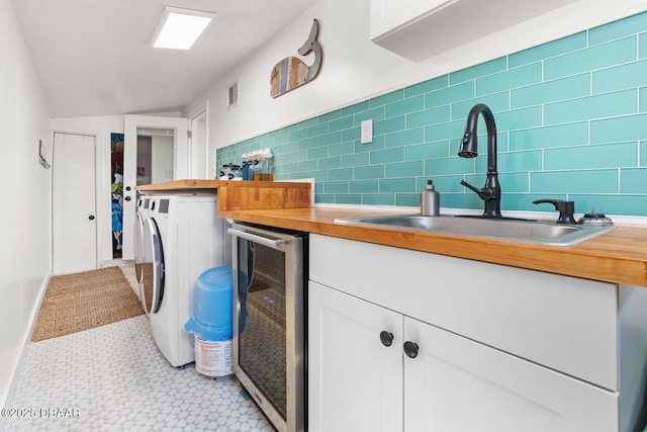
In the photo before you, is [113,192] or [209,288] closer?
[209,288]

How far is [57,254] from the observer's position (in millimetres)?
4160

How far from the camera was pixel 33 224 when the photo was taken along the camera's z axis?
8.96 ft

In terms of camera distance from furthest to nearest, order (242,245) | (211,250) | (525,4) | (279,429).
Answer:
(211,250) > (242,245) > (279,429) > (525,4)

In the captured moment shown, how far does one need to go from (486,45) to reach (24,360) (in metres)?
2.88

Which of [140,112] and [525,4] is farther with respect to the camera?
[140,112]

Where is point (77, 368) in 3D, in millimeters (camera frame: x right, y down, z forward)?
(-1399, 868, 1851)

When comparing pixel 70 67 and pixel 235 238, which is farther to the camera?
pixel 70 67

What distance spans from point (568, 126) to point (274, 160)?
1890 millimetres

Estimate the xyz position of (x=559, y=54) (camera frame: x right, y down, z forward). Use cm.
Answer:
(76, -52, 105)

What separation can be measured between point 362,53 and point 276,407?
1.73 m

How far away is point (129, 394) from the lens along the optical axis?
1.61 metres

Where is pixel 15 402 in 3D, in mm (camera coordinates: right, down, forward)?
(-1469, 888, 1554)

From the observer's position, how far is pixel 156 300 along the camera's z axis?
75.3 inches

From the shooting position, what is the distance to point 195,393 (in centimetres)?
162

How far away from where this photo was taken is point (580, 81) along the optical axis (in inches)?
39.9

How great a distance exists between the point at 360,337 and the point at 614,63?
1.08 m

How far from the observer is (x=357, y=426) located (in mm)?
919

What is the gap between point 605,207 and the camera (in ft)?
3.18

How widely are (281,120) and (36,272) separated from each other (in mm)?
2508

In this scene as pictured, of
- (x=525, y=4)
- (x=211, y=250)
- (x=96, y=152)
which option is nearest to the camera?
(x=525, y=4)

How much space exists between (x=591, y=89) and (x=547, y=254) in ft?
2.61

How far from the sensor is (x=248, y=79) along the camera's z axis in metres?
2.94
